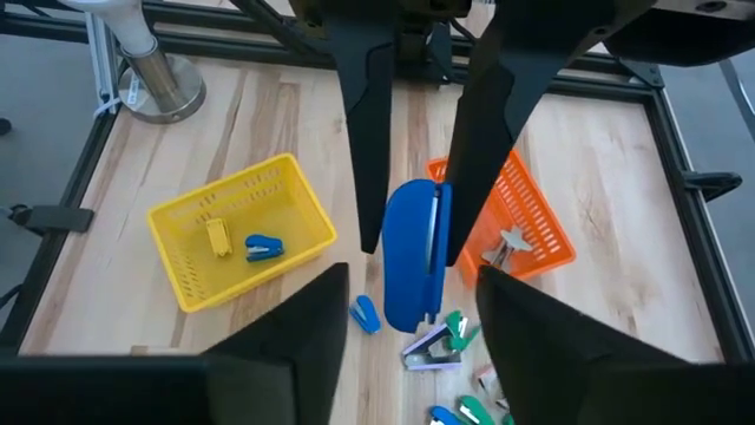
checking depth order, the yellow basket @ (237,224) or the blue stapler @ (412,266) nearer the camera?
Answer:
blue stapler
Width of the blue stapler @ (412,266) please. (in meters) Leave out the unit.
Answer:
0.016
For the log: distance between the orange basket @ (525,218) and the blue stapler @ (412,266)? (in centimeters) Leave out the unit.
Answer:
38.3
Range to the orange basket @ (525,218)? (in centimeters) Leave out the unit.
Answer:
44.2
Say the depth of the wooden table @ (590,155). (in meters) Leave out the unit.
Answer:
0.521
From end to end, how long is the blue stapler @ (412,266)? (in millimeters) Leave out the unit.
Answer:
39
